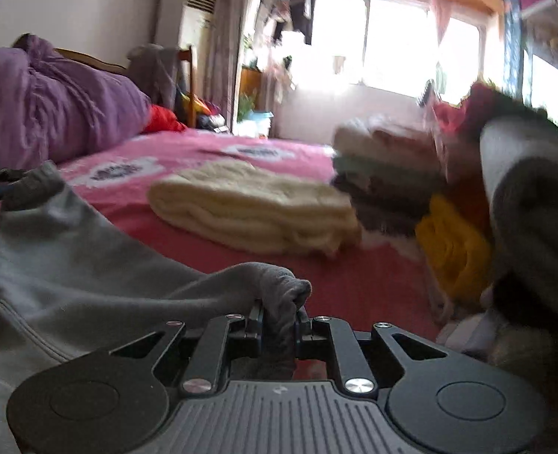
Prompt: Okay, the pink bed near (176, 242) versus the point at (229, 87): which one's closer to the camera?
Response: The pink bed near (176, 242), by the look of it.

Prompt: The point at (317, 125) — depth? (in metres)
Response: Depth: 3.050 m.

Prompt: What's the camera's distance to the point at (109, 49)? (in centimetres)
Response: It's roughly 140.9 cm from the lens.

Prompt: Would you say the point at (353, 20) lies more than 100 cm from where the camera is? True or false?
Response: True.

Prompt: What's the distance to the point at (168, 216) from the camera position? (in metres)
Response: Roughly 0.310 m from the viewpoint.

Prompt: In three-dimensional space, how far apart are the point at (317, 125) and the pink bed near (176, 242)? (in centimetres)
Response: Around 306.6 cm.

